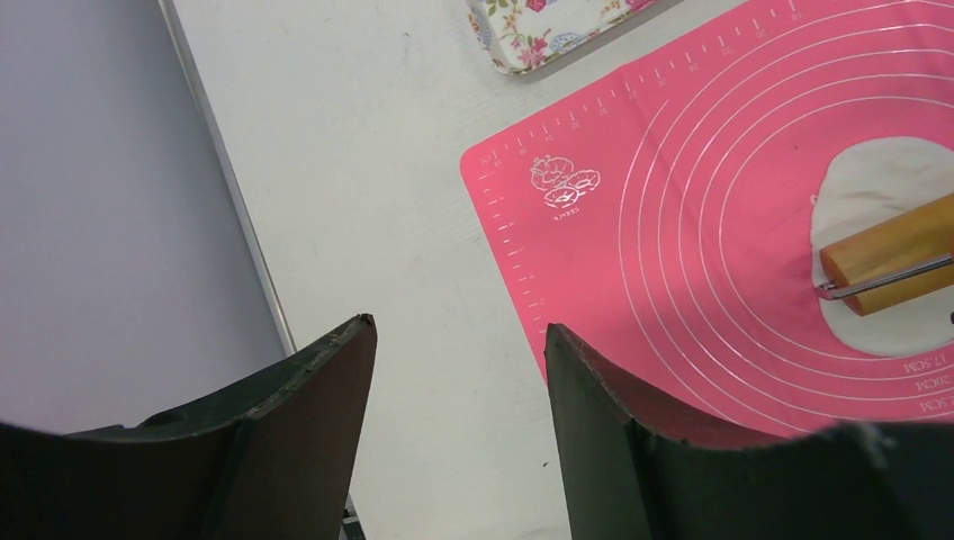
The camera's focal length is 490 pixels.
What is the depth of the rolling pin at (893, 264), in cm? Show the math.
Physical size ≈ 4.0 cm
Edges: (877, 225), (908, 299)
Size in the image = √((908 - 877)² + (299 - 225)²) = 80 px
Distance = focal length · physical size / size in the image = 490 · 4.0 / 80 = 24.5 cm
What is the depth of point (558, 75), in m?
0.324
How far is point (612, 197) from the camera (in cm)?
31.8
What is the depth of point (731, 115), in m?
0.290
